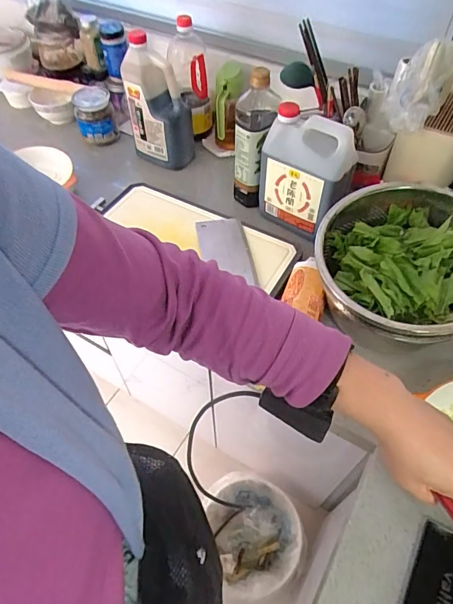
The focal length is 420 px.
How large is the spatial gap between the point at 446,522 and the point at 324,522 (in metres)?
0.635

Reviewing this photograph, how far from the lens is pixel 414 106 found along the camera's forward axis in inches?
26.43

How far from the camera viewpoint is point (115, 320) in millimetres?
302

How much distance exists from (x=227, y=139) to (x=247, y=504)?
0.912m

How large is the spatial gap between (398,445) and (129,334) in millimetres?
242

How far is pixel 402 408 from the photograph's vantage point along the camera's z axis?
353 millimetres

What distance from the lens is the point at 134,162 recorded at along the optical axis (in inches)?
41.19

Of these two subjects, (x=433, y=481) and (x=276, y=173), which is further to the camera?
(x=276, y=173)

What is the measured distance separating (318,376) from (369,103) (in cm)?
66.4

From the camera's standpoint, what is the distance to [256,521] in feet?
3.365

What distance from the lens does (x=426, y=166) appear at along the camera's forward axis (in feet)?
2.608

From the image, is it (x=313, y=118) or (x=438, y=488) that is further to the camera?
(x=313, y=118)

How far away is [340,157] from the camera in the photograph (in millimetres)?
705

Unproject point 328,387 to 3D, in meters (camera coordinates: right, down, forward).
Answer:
(0.084, 0.070, 0.344)

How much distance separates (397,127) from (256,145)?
24.9cm

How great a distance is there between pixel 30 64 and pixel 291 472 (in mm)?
1345

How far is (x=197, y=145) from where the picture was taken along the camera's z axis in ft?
3.412

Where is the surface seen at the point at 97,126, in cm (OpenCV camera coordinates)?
(-30.7, -41.9, 99.4)

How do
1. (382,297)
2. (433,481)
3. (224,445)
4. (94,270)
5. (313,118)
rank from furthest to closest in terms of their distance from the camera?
(224,445) > (313,118) > (382,297) > (433,481) > (94,270)

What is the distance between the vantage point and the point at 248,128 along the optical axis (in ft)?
2.477

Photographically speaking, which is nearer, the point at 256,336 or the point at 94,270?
the point at 94,270

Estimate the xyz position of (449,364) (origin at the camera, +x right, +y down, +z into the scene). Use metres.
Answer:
(0.370, 0.104, 0.692)

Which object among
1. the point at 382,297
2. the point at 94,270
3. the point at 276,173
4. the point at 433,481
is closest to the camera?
the point at 94,270
